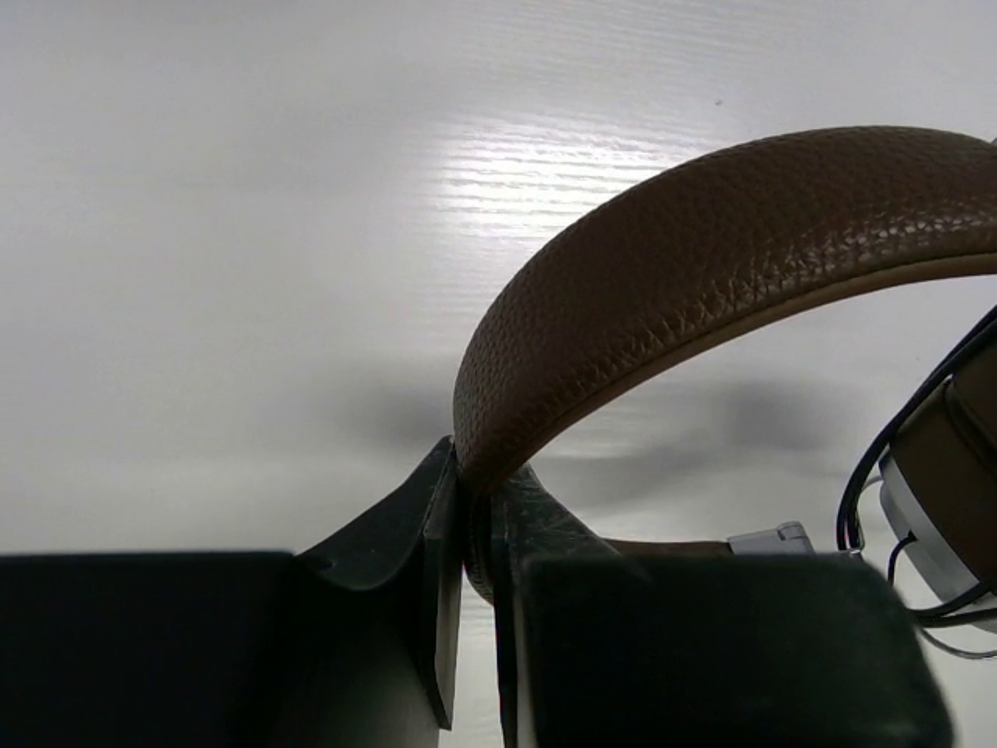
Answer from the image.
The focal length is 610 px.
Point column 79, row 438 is 0.0 inches above the table.
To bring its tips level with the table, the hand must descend 3.1 inches.
